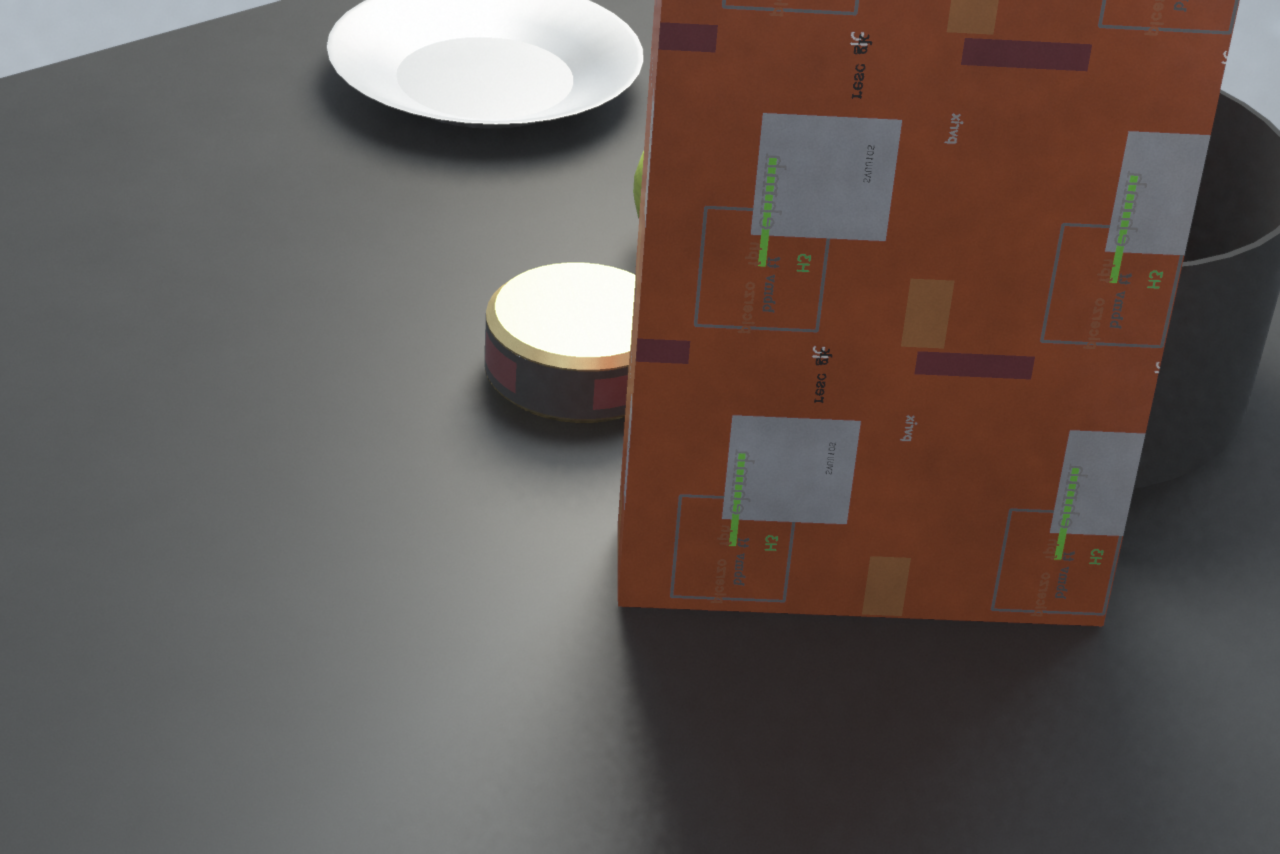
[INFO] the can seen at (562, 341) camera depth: 1089mm
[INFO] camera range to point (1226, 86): 3224mm
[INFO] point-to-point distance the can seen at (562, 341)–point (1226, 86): 2310mm
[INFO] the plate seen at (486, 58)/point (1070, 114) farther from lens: the plate seen at (486, 58)
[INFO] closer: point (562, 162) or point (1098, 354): point (1098, 354)
